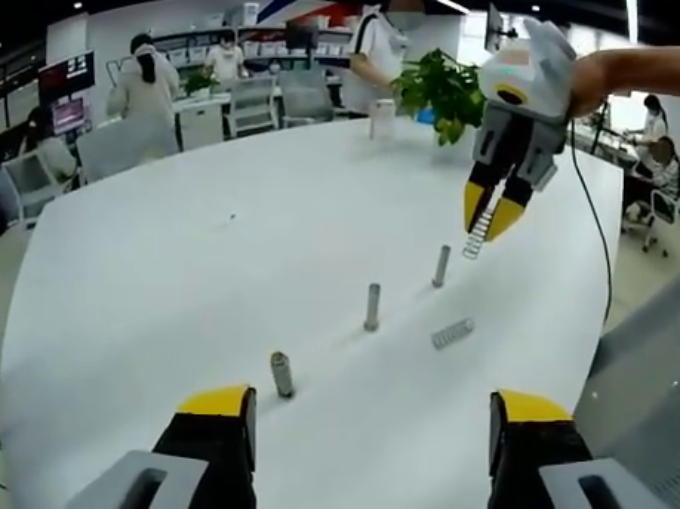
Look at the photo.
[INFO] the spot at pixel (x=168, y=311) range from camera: 35 cm.
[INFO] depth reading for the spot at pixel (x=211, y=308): 36 cm.
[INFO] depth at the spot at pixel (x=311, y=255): 45 cm.
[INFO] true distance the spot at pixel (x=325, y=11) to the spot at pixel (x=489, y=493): 682 cm.
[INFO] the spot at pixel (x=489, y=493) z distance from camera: 17 cm.
